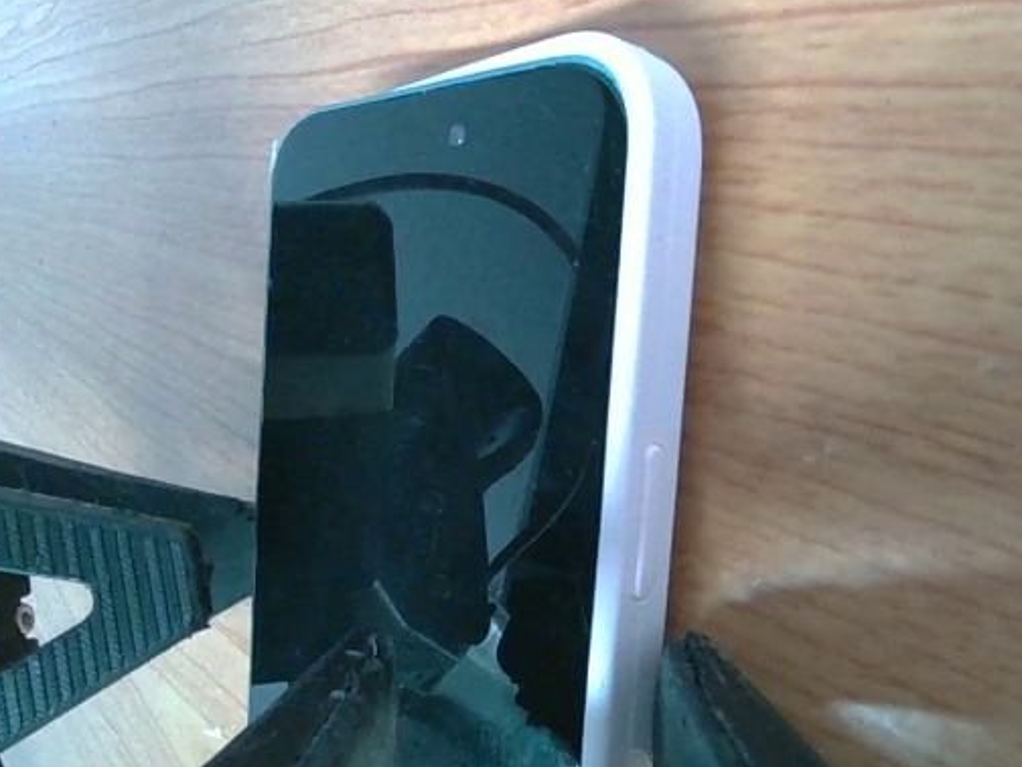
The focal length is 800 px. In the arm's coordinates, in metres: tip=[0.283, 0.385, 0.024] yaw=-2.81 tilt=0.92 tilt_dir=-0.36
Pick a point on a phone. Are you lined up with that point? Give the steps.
Phone: at (485, 224)
Where the gripper would land, going straight down: (534, 662)
Gap right in the image ≈ -0.007 m
Gap up in the image ≈ 0.054 m
Image right, in the arm's axes = (cos(yaw), sin(yaw)) = (cos(-2.81), sin(-2.81)) = (-0.946, -0.326)
Image up, in the arm's axes = (-sin(yaw), cos(yaw)) = (0.326, -0.946)
Move = gap right × image right + gap up × image up = -0.007 × (-0.946, -0.326) + 0.054 × (0.326, -0.946) = (0.024, -0.049) m
Target = tip + move = (0.283, 0.385) + (0.024, -0.049) = (0.307, 0.336) m
Distance to move = √(0.024² + (-0.049)²) = 0.055 m
Lined up (within 0.02 m)? 0.055 ≥ 0.02, so no
